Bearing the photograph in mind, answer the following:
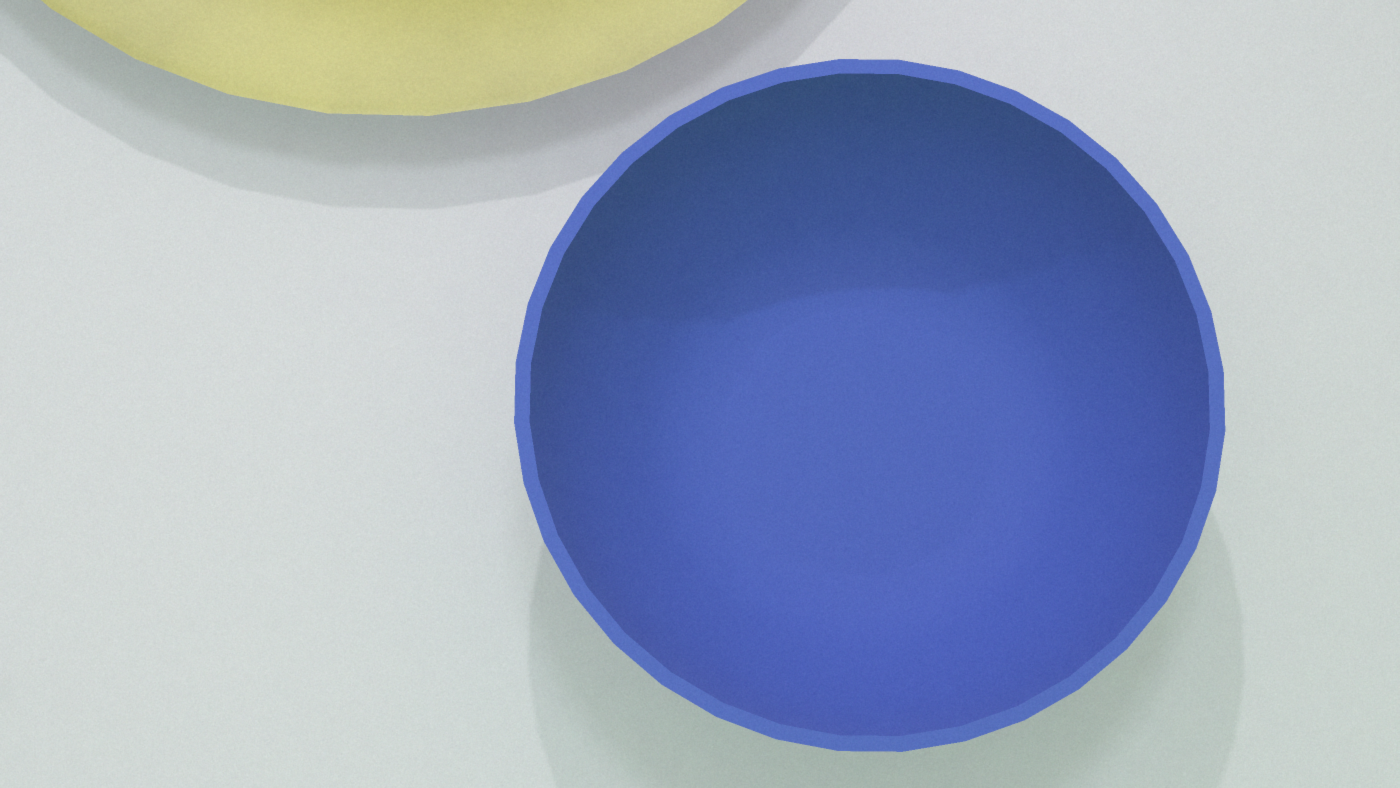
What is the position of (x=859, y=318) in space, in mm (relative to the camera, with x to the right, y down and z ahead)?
(33, -16, 657)

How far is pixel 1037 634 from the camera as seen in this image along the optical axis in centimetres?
62.4

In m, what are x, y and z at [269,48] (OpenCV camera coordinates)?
(-0.090, -0.072, 0.658)

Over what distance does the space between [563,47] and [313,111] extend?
2.23 inches

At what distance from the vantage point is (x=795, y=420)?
65.2 centimetres

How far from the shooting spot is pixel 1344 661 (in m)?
0.646

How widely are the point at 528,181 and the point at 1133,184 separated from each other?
130 millimetres

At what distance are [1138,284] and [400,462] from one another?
155 millimetres

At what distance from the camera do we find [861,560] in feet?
2.119

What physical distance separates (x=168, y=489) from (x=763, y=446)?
123mm

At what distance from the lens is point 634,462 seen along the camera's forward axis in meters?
0.641

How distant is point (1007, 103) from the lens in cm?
62.6

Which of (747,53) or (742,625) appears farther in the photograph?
(747,53)

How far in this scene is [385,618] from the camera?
647mm

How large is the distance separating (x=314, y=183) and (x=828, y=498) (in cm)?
12.8

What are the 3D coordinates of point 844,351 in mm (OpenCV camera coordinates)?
(30, -9, 656)

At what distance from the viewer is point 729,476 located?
650 millimetres

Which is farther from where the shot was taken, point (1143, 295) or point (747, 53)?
point (747, 53)

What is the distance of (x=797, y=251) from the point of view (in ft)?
2.153

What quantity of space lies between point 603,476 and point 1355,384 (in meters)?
0.159
